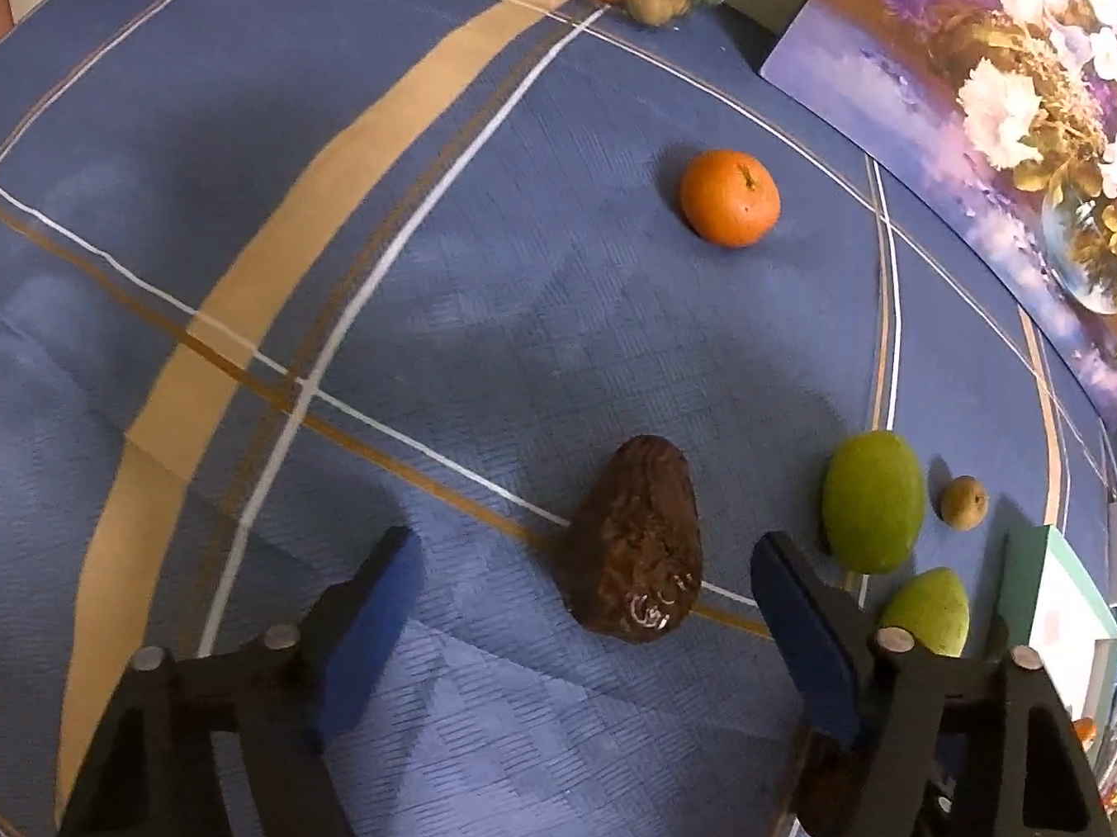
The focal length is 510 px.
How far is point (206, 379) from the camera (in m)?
0.113
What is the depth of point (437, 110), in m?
0.165
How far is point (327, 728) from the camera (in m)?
0.056
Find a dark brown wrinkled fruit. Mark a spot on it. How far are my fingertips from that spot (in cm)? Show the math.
Where the fingertips would meet: at (580, 526), depth ≈ 13.1 cm
Dark brown wrinkled fruit: at (635, 539), depth ≈ 11.4 cm
Forward = object depth - fingertip depth = 11.4 - 13.1 = -1.7 cm
Right of the fingertips ≈ 1.3 cm
Down from the fingertips ≈ -0.1 cm
Distance = √(forward² + right² + down²) = √((-1.7)² + 1.3² + (-0.1)²) = 2.1 cm
